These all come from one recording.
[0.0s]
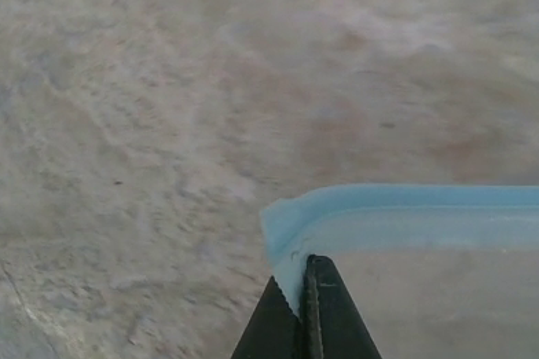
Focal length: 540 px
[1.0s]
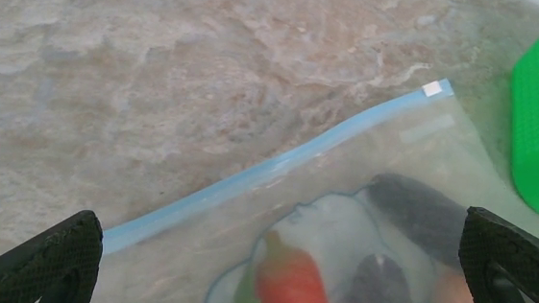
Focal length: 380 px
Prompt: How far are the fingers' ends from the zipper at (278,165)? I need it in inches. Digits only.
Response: 7.3

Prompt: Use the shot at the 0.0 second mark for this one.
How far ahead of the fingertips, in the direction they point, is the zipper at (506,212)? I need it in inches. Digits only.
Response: 2.0

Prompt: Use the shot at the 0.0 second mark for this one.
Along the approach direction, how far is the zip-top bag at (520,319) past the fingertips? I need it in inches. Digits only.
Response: 1.2

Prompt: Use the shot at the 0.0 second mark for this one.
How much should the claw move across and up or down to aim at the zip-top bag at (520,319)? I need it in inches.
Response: right by 2.3 / down by 1.8

